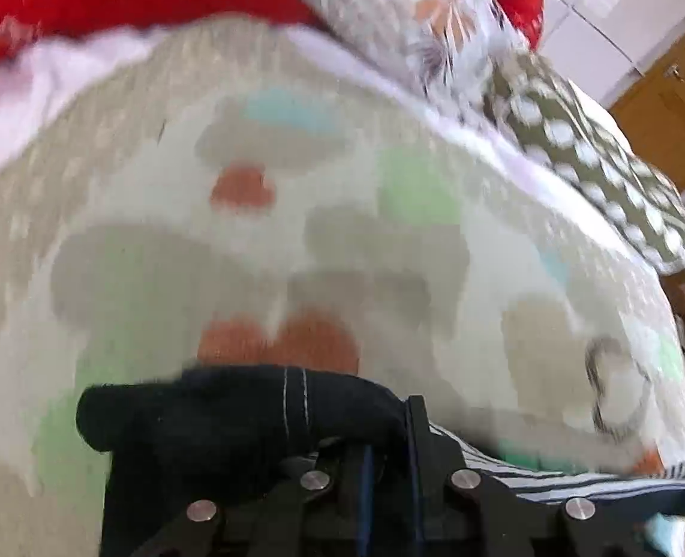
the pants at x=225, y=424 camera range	4.5in
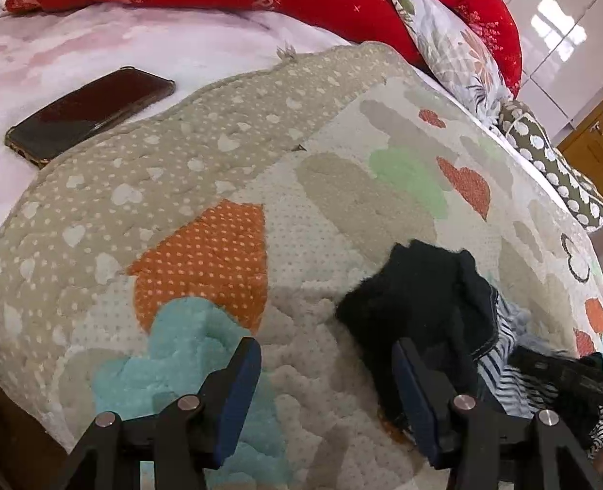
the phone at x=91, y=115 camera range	7.0in
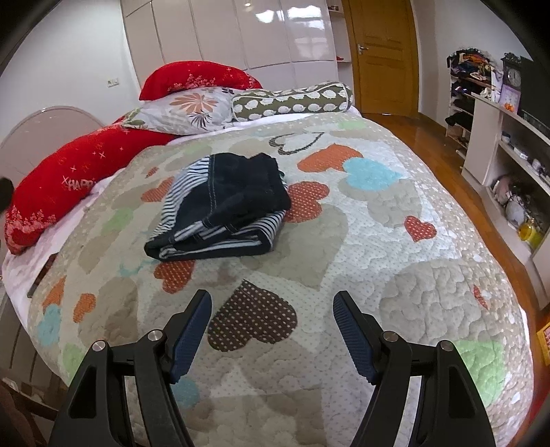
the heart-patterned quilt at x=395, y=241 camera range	8.0in
